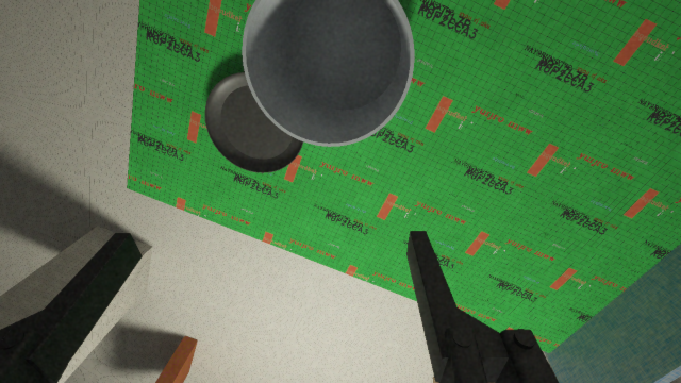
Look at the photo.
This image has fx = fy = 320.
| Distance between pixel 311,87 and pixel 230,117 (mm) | 161 |
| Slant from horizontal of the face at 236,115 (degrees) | 0 |
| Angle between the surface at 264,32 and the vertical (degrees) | 1 |
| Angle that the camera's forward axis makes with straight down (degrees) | 29 |
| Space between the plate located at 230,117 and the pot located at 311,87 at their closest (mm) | 9 |
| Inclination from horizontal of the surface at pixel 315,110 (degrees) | 88 |
